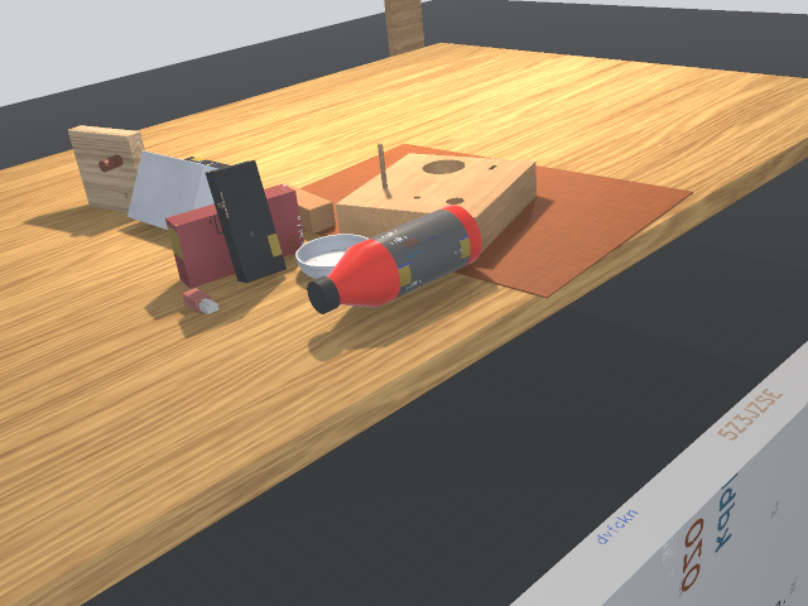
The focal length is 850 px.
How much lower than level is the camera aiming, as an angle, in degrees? 27 deg
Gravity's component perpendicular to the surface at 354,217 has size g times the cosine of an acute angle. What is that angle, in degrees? 90 deg
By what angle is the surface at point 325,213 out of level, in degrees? 90 deg
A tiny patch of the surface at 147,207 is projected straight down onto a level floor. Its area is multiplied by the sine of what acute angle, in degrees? 30 deg
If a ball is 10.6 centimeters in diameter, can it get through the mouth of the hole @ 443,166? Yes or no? no
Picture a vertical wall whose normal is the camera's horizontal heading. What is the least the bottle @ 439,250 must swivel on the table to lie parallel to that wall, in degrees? 40 deg
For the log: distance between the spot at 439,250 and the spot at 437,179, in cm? 18.4 centimeters
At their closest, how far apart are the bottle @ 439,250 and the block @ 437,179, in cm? 0.6 centimeters
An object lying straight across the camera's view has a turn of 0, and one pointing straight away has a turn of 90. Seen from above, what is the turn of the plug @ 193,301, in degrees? 47 deg
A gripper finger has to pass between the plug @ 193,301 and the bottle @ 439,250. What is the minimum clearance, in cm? 9.9 centimeters
